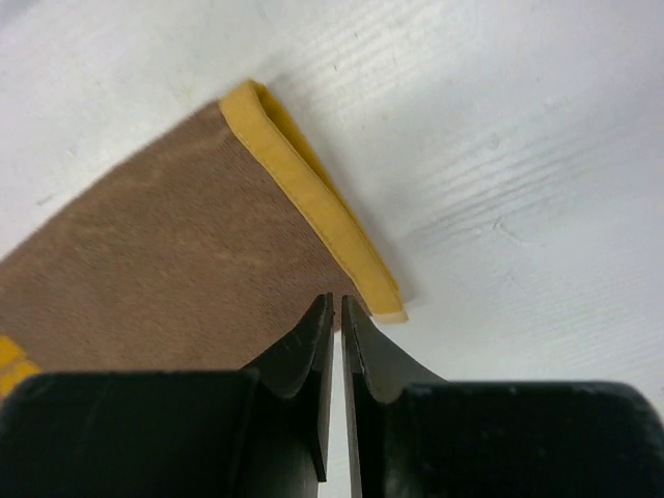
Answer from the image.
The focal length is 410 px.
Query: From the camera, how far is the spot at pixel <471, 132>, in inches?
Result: 6.4 in
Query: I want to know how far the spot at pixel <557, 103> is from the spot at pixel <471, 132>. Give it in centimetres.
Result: 3.3 cm
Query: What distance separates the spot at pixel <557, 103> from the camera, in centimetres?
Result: 15.5 cm
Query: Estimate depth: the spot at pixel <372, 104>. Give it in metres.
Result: 0.163 m
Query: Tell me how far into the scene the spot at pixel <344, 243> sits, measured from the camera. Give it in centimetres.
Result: 17.5 cm
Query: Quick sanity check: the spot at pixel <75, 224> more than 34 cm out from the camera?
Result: nope
